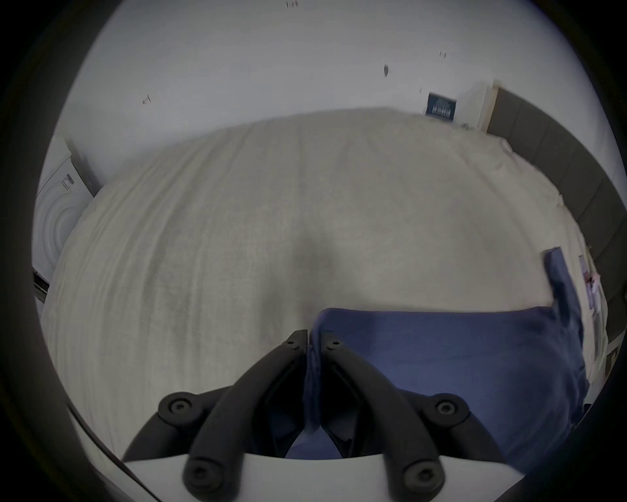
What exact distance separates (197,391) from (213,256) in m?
0.144

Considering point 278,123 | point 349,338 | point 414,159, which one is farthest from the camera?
point 278,123

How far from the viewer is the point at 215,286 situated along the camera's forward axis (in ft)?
0.560

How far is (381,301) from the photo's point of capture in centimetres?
15.7

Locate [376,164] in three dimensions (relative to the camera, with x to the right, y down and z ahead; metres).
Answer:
(0.106, -0.149, 0.282)

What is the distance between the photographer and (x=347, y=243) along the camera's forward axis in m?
0.192

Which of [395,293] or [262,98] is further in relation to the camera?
[262,98]

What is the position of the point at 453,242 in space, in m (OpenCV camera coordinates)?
(0.172, -0.012, 0.187)

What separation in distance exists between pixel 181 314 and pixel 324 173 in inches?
10.55

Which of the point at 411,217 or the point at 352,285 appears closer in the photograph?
the point at 352,285

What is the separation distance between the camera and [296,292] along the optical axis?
166mm

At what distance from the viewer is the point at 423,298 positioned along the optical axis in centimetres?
15.5

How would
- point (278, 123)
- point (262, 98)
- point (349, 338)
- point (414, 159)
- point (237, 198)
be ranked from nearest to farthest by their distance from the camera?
point (349, 338), point (237, 198), point (414, 159), point (278, 123), point (262, 98)

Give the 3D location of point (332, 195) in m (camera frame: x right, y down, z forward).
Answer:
(0.025, -0.075, 0.237)

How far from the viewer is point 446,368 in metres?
0.112

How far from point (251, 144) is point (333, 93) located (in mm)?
446

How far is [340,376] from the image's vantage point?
0.068 meters

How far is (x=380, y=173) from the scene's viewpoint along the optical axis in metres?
0.266

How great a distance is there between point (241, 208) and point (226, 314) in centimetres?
14.3

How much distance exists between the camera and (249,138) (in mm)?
411

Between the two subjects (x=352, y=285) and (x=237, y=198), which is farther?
(x=237, y=198)

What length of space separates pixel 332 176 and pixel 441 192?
0.579ft

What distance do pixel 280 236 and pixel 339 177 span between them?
0.135m
